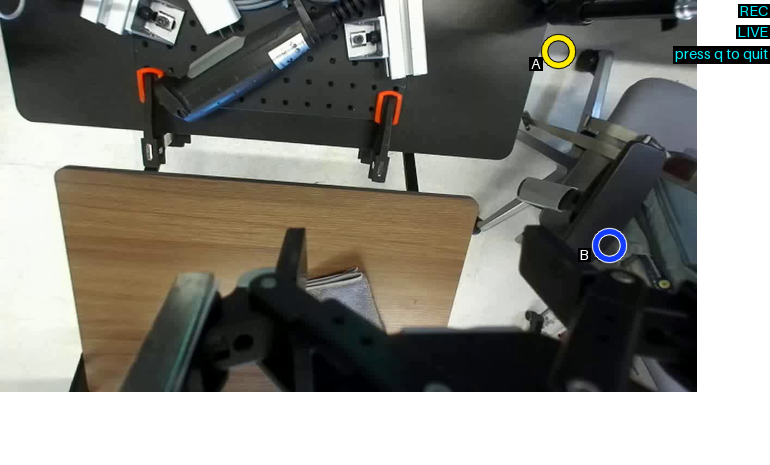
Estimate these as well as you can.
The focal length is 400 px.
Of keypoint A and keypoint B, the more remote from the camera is keypoint A.
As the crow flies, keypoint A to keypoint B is 67.7 cm.
